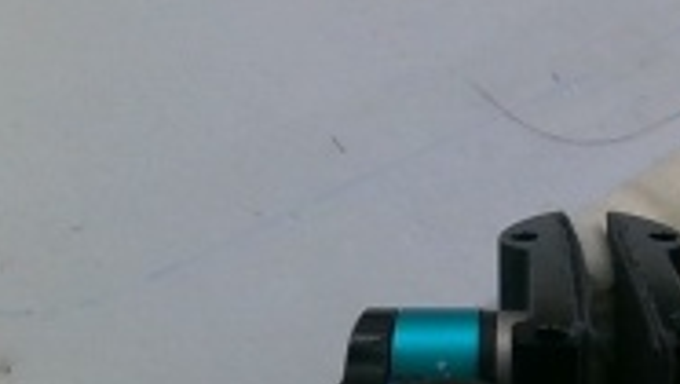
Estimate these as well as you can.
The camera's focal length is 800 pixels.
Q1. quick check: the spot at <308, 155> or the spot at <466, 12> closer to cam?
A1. the spot at <308, 155>

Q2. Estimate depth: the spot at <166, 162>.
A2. 0.19 metres

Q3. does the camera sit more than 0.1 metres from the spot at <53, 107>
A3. yes

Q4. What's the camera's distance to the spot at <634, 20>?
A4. 0.23 metres

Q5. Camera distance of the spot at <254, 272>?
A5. 0.17 metres

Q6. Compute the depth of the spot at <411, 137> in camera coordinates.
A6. 0.20 metres

